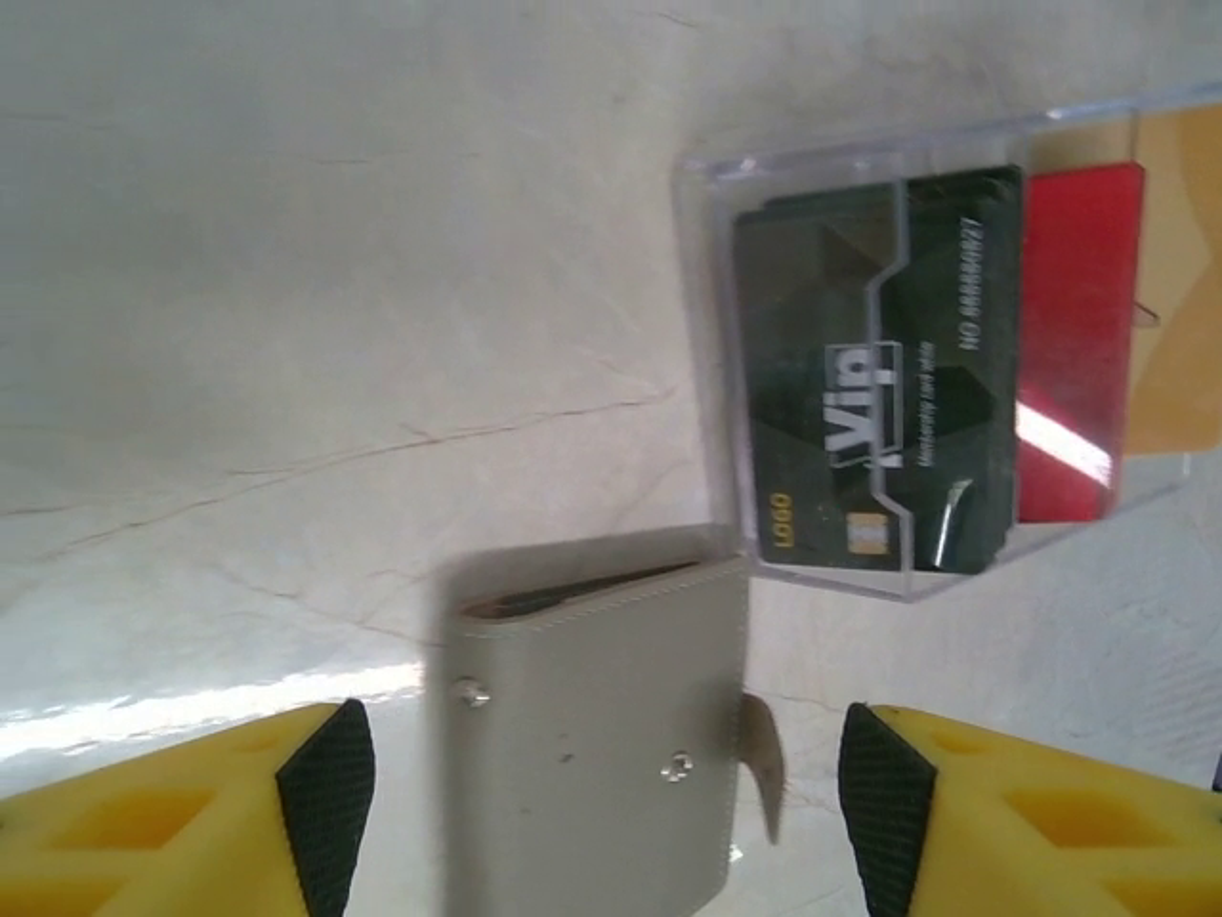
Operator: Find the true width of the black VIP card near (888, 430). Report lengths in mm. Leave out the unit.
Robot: 58
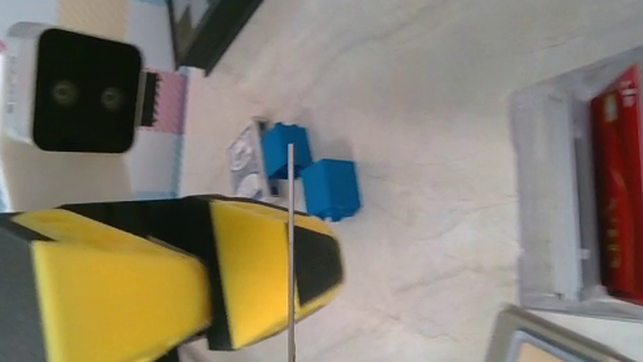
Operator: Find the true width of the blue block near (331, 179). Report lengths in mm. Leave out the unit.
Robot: 40
